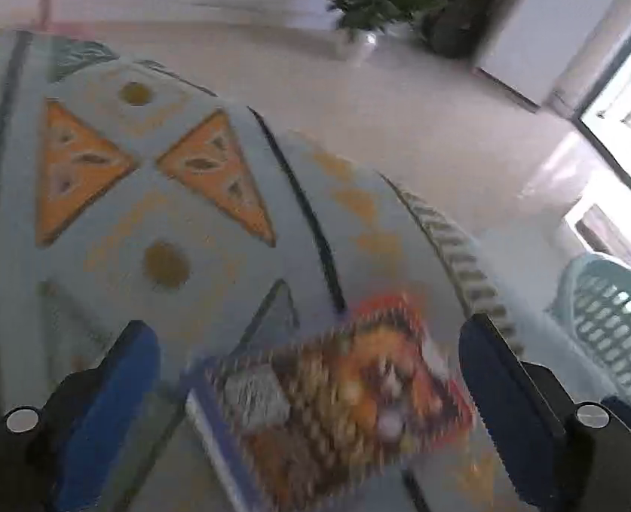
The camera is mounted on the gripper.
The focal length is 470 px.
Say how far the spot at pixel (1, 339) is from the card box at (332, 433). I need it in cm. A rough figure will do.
10
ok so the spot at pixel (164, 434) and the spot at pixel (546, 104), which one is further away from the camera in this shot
spot at pixel (546, 104)
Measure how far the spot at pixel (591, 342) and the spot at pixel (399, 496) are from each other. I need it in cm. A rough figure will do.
51
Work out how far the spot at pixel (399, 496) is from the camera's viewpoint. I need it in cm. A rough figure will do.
14
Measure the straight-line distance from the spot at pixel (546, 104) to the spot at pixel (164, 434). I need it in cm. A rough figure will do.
298
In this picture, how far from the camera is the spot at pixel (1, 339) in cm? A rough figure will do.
11
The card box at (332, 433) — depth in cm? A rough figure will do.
13
